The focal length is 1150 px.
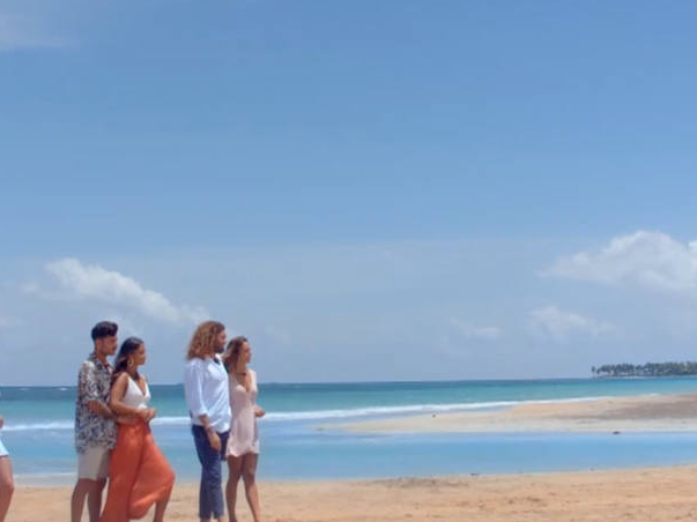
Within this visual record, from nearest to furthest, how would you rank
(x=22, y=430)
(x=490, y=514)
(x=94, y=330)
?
(x=94, y=330), (x=490, y=514), (x=22, y=430)

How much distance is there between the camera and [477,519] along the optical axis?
10.5 m

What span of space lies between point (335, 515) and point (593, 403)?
131 feet

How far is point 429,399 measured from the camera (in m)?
75.4

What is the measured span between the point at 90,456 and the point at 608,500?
5.59m

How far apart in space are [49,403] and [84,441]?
63095 millimetres

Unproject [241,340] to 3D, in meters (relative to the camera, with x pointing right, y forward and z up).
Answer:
(-0.93, 9.83, -0.68)

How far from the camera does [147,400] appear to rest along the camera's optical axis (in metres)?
9.50

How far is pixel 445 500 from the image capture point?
41.4 ft

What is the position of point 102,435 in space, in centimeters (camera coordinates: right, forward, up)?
(-196, 907, -139)

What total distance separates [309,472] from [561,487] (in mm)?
5405

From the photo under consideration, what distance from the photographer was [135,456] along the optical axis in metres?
9.17

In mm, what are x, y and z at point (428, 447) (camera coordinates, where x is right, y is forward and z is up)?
(1606, 23816, -3805)

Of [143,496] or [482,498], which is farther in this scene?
[482,498]

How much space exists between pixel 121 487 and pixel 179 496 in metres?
4.59

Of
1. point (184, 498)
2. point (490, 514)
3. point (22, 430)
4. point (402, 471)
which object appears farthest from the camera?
point (22, 430)

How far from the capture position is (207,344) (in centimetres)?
931

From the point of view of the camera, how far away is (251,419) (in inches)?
386

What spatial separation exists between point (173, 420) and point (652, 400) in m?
20.7

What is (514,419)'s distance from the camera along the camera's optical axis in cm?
3570

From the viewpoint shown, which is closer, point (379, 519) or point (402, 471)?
point (379, 519)

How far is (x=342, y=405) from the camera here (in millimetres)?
63124

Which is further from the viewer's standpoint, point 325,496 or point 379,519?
point 325,496
